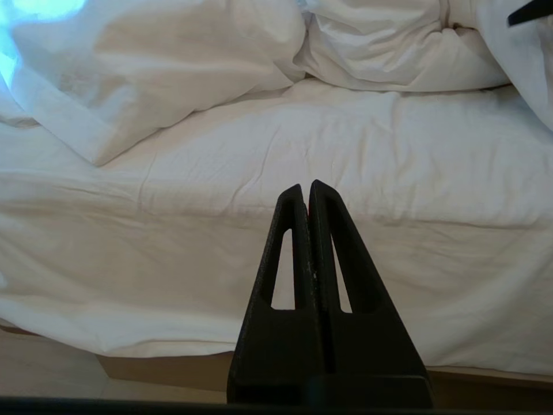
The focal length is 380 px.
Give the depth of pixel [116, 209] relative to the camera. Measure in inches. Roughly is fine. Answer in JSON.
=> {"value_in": 17}
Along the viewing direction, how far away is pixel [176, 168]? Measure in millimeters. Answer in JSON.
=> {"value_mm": 429}
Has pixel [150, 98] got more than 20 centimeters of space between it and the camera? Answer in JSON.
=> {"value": true}
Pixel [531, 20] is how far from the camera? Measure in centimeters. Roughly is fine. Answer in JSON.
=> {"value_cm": 41}
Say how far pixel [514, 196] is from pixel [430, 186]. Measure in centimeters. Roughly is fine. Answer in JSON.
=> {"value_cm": 8}
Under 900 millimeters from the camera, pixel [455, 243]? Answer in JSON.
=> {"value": true}
